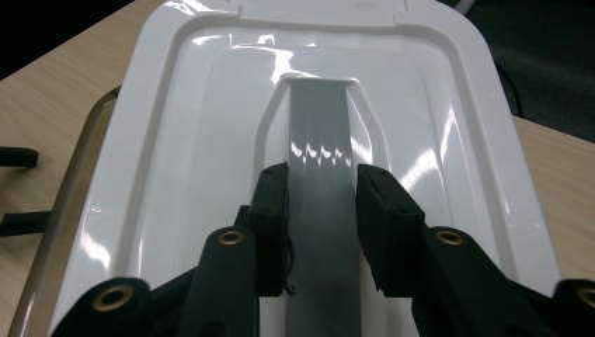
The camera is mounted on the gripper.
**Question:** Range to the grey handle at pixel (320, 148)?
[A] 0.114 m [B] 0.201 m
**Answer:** A

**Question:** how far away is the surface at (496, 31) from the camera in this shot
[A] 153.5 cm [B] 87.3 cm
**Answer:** A

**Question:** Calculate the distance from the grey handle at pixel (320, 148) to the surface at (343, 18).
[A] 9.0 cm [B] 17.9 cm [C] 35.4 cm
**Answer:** A

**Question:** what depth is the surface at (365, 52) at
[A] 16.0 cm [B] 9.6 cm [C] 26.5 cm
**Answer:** A

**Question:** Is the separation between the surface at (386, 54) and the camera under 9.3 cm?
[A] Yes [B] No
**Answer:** B

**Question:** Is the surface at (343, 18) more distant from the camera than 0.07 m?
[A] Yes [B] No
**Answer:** A

